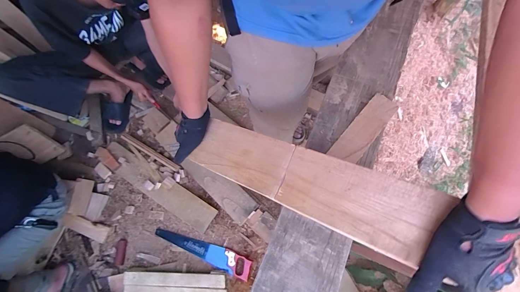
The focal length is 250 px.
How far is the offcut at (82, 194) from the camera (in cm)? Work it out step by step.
Opposite edges: (80, 178), (80, 215)
Actual size ≈ 17.4 cm
Apparent size = 215 − 178 = 37 px
Distance from the camera = focal length × actual size / apparent size = 250 × 17.4 / 37 = 117.6 cm
